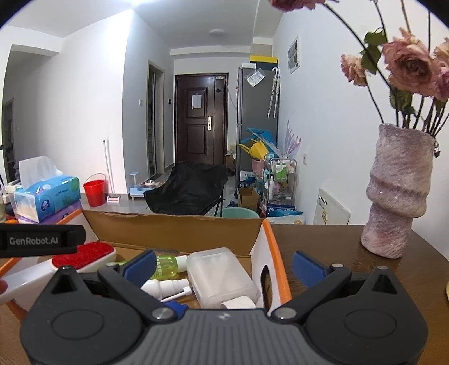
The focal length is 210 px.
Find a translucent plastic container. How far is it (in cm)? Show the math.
Position in the image: (219, 279)
Endpoints: (190, 283), (247, 273)
Size in the image = √((247 - 190)² + (283 - 273)²) = 58 px
Actual size ≈ 6.8 cm
Distance from the camera = focal length × actual size / size in the image = 210 × 6.8 / 58 = 24.6 cm
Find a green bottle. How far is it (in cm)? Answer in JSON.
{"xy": [169, 266], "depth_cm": 26.7}
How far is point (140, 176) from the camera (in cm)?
304.3
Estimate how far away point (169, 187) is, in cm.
161.8
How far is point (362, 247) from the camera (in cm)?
35.6
